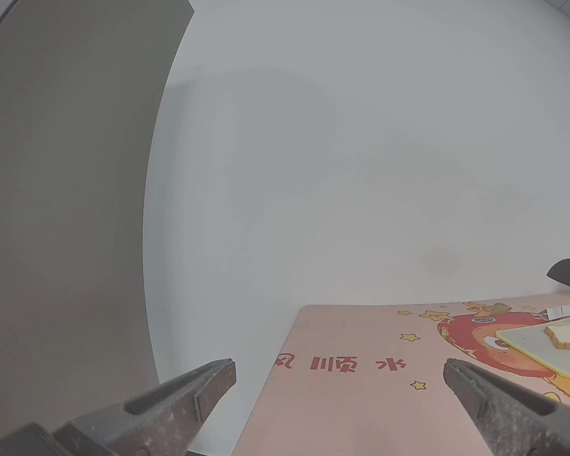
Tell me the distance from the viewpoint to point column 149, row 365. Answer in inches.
Looking through the camera, point column 149, row 365 is about 18.1 inches away.

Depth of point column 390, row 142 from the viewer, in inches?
From the lens, point column 390, row 142 is about 23.8 inches away.

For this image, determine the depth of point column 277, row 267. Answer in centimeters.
Point column 277, row 267 appears at a camera distance of 63.5 centimeters.

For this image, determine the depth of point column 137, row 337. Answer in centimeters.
The z-distance from the camera to point column 137, row 337 is 44.6 centimeters.

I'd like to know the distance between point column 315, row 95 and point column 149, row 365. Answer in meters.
The straight-line distance between point column 315, row 95 and point column 149, row 365 is 0.894 meters.

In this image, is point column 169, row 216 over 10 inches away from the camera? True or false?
true

